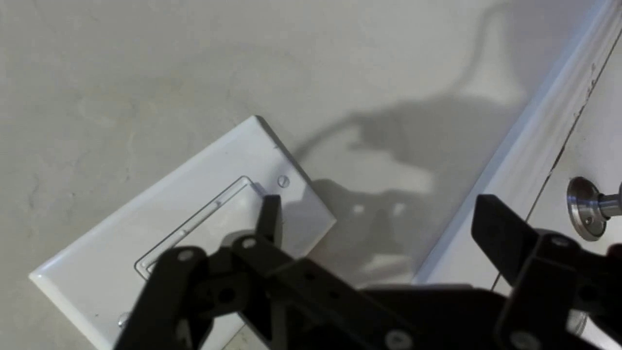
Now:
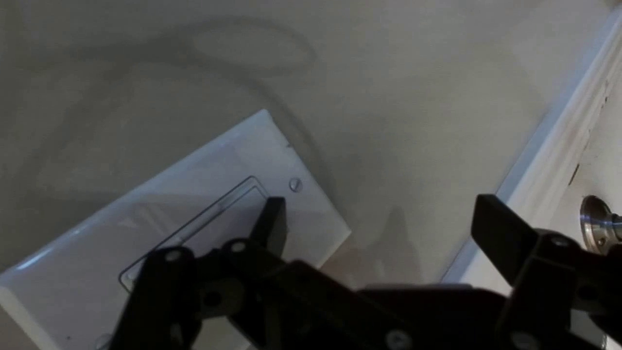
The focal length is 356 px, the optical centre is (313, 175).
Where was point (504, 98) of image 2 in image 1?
[484, 90]
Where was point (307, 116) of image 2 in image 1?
[292, 119]
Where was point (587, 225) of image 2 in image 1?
[573, 206]
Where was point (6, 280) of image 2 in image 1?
[43, 270]
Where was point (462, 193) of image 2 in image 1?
[443, 181]
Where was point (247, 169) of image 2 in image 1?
[239, 170]
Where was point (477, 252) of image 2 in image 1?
[458, 234]
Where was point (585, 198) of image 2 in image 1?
[572, 180]
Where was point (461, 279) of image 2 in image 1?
[443, 259]
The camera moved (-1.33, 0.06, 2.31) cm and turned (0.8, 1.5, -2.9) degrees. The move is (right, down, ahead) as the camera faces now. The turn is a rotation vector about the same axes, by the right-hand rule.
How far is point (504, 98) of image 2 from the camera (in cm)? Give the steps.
Same point in image 1: (484, 90)
Lens distortion: small
With the camera's turn undone = (484, 90) rotated by (-0.8, -1.5, 2.9) degrees = (476, 105)
Disparity in x = 476 − 504 = -28 px
Pixels from centre = 476 − 313 = 163 px
Depth = (focal length × move right − pixels from centre × move ahead) ÷ disparity = (356 × (-1.33) − 163 × 2.31) ÷ (-28) = (-473.48 − 376.53) ÷ (-28) = -850.01 ÷ (-28) = 30.4 cm
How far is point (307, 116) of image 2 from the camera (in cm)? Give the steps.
Same point in image 1: (292, 119)
Lens distortion: small
With the camera's turn undone = (292, 119) rotated by (-0.8, -1.5, 2.9) degrees = (285, 123)
Disparity in x = 285 − 307 = -22 px
Pixels from centre = 285 − 313 = -28 px
Depth = (focal length × move right − pixels from centre × move ahead) ÷ disparity = (356 × (-1.33) − (-28) × 2.31) ÷ (-22) = (-473.48 − (-64.68)) ÷ (-22) = -408.8 ÷ (-22) = 18.6 cm
